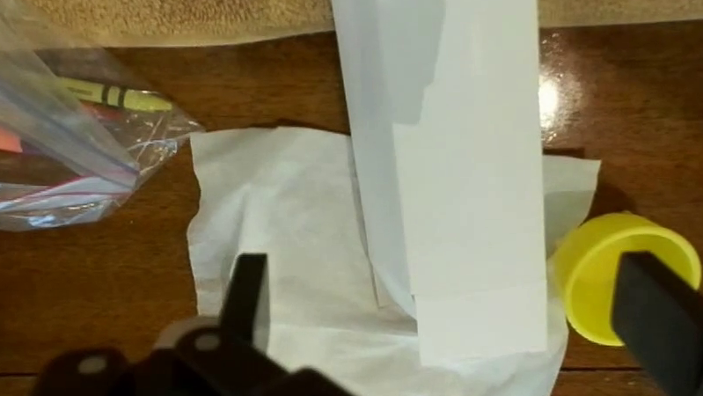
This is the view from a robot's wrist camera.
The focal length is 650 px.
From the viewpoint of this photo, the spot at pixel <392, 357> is 31 cm away.
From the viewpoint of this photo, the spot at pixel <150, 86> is 27 cm away.
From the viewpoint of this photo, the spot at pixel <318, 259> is 30 cm away.
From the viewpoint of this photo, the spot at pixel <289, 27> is 26 cm away.
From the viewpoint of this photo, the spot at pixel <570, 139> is 30 cm away.
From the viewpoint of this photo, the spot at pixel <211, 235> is 29 cm away.
